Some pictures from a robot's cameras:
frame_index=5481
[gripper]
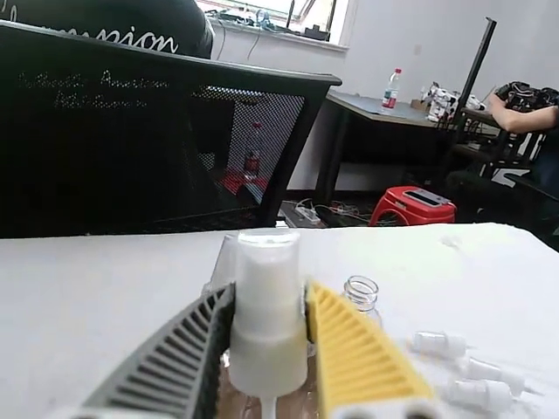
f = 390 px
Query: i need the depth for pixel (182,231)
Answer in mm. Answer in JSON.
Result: {"estimate_mm": 706}
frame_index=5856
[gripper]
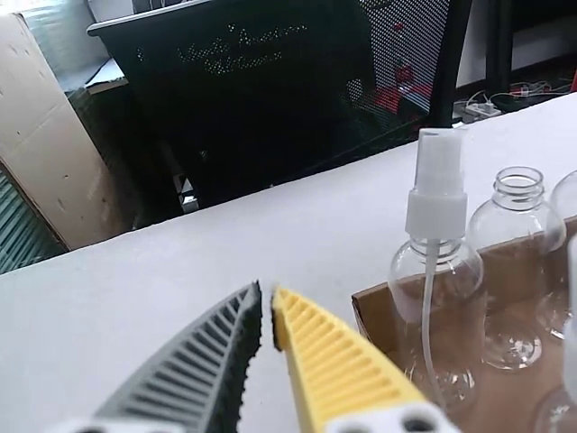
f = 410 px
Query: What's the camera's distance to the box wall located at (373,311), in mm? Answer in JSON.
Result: {"estimate_mm": 236}
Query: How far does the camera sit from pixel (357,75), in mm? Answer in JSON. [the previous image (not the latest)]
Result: {"estimate_mm": 2366}
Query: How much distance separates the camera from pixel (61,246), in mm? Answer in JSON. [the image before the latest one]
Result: {"estimate_mm": 421}
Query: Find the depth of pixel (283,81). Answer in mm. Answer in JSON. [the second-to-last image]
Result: {"estimate_mm": 554}
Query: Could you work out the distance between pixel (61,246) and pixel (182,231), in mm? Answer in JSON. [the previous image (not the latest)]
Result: {"estimate_mm": 291}
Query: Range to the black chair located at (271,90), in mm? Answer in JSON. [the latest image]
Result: {"estimate_mm": 594}
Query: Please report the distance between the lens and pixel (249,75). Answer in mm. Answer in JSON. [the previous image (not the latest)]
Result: {"estimate_mm": 538}
